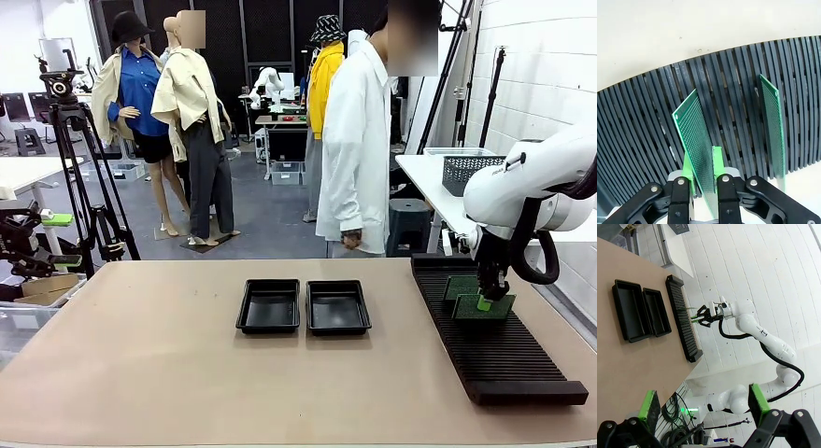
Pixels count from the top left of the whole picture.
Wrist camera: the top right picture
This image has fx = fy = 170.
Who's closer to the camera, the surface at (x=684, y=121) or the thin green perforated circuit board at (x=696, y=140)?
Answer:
surface at (x=684, y=121)
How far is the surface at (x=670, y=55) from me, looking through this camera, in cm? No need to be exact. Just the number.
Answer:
18
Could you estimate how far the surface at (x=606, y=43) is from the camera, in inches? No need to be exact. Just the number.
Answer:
7
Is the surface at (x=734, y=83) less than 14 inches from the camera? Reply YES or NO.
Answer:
YES
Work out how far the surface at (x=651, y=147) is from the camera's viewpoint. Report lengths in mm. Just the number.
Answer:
194
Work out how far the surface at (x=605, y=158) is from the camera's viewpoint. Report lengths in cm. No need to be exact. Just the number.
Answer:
20
